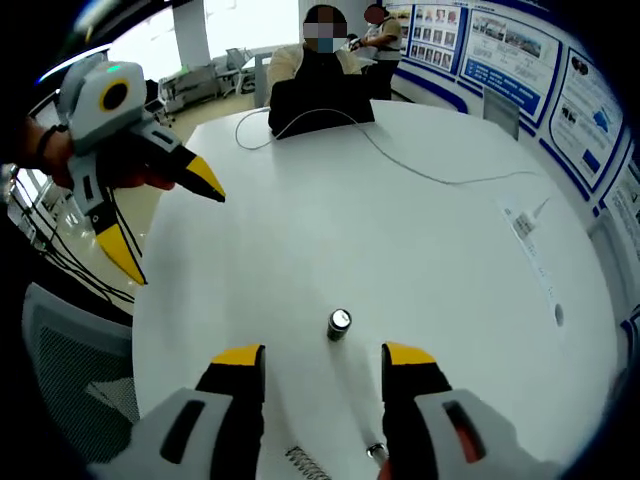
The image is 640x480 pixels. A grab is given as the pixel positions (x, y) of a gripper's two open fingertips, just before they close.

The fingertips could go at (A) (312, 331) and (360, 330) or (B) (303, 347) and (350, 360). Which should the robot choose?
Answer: A

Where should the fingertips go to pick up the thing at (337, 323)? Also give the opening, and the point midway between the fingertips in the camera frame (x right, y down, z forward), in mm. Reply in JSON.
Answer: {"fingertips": [[314, 320], [359, 335]], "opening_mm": 36, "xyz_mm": [10, 61, 152]}

